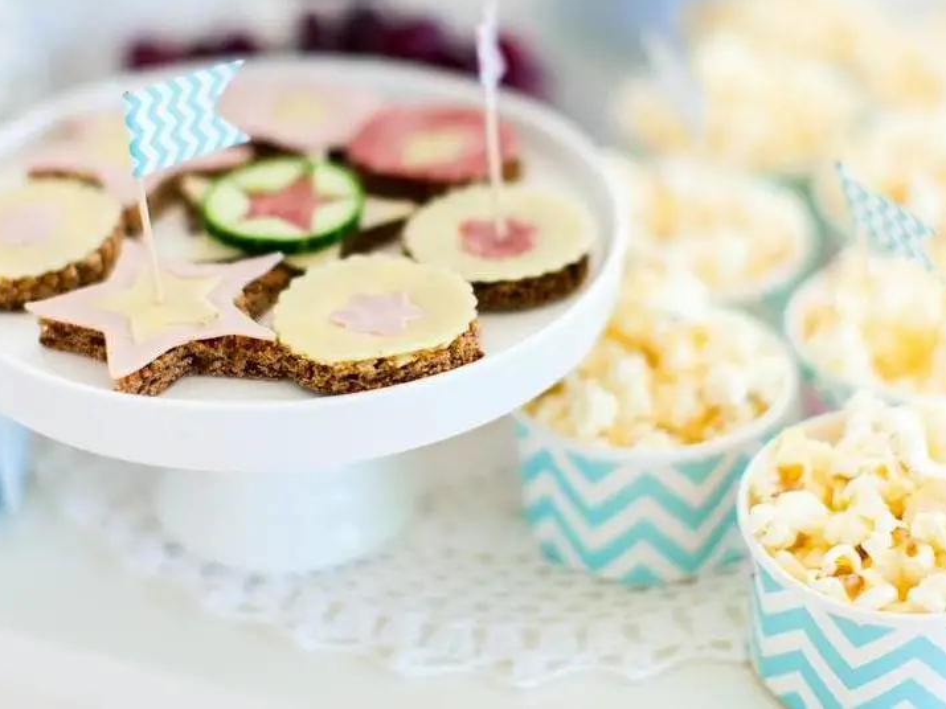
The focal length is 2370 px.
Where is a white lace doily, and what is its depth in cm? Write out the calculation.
Pixel: (430, 581)
Opposite edges: (65, 512), (742, 639)
Span in pixels = √((742 − 65)² + (639 − 512)²) = 689 px
Actual span ≈ 21.4 cm
Distance from the camera = focal length × actual span / span in pixels = 2370 × 21.4 / 689 = 73.6 cm
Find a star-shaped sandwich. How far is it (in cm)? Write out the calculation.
Pixel: (171, 322)
Opposite edges: (39, 324), (269, 327)
Span in pixels = √((269 − 39)² + (327 − 324)²) = 230 px
Actual span ≈ 6.7 cm
Distance from the camera = focal length × actual span / span in pixels = 2370 × 6.7 / 230 = 69.0 cm
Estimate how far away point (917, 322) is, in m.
0.76
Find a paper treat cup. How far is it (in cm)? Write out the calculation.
Pixel: (641, 500)
Opposite edges: (524, 511), (794, 416)
Span in pixels = √((794 − 524)² + (511 − 416)²) = 286 px
Actual span ≈ 8.8 cm
Distance from the camera = focal length × actual span / span in pixels = 2370 × 8.8 / 286 = 72.9 cm
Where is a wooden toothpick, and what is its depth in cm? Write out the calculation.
Pixel: (491, 106)
Opposite edges: (488, 0), (499, 236)
Span in pixels = √((499 − 488)² + (236 − 0)²) = 236 px
Actual span ≈ 7.3 cm
Distance from the camera = focal length × actual span / span in pixels = 2370 × 7.3 / 236 = 73.3 cm
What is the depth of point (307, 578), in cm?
74.5
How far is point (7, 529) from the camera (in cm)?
76.4
